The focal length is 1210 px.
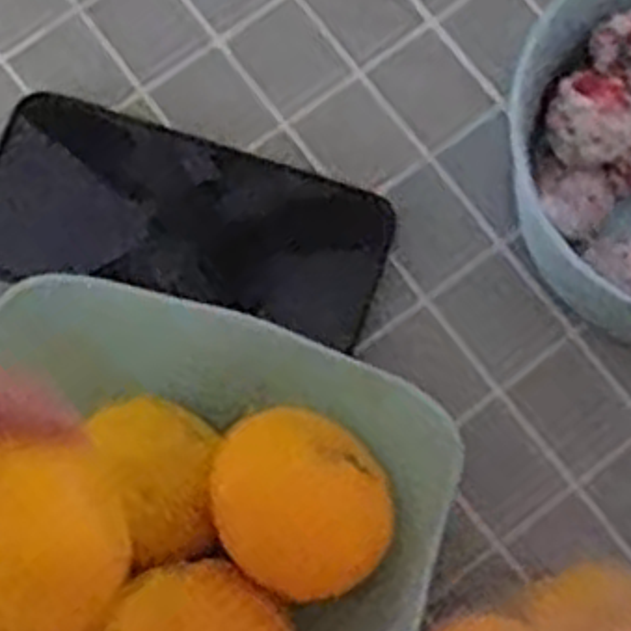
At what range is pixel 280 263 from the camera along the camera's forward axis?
1.653 ft

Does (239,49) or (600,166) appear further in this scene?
(239,49)

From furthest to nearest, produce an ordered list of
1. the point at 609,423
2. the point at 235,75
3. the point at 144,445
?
the point at 235,75, the point at 609,423, the point at 144,445

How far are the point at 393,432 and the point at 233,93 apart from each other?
7.17 inches

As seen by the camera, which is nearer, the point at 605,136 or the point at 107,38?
the point at 605,136

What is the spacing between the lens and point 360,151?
51.6cm

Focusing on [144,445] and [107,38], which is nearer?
[144,445]

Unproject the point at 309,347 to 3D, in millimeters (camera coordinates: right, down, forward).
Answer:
(-2, 11, 438)

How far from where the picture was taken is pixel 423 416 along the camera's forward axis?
42.7 cm

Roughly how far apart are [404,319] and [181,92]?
140 millimetres

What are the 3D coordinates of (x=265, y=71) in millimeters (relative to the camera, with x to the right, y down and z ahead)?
(-21, -104, 533)

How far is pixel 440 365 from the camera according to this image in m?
0.49

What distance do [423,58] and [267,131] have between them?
0.07m

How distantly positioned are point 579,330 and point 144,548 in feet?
0.63

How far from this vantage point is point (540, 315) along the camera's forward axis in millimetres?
488

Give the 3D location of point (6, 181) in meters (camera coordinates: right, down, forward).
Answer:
(-0.126, -0.054, 0.515)

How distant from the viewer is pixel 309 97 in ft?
1.73

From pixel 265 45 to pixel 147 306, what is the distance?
0.15 m

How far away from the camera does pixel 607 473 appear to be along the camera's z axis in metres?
0.47

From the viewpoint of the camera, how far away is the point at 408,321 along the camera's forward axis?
1.617ft

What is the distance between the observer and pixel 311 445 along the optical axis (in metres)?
0.41

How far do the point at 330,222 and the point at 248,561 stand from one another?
6.30 inches

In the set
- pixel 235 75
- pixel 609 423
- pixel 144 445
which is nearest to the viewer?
pixel 144 445
